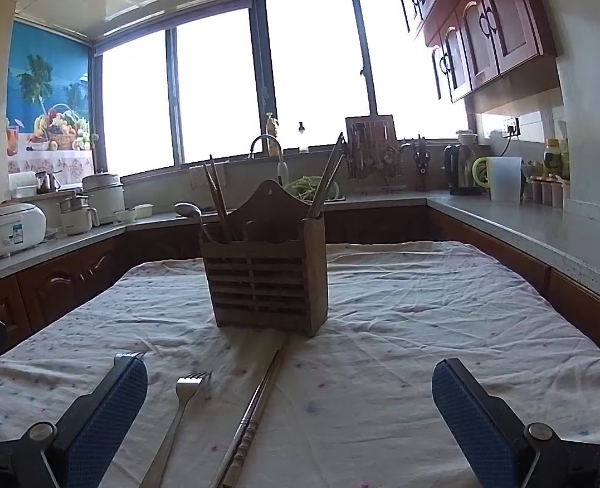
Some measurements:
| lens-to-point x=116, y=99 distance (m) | 2.2 |
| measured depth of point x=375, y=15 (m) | 1.9 |
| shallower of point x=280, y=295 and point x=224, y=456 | point x=224, y=456 |
